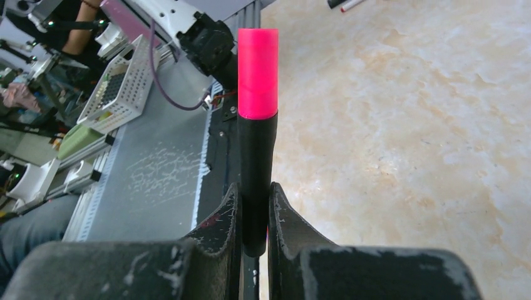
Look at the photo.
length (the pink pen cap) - 3.2 cm
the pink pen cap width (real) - 1.5 cm
